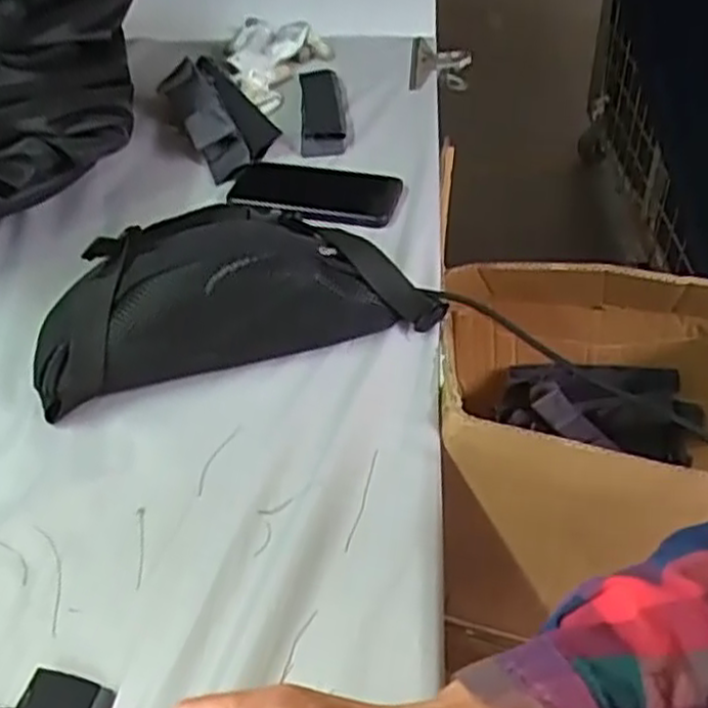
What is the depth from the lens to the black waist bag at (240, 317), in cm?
61.5
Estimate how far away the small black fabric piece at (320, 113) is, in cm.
82.6
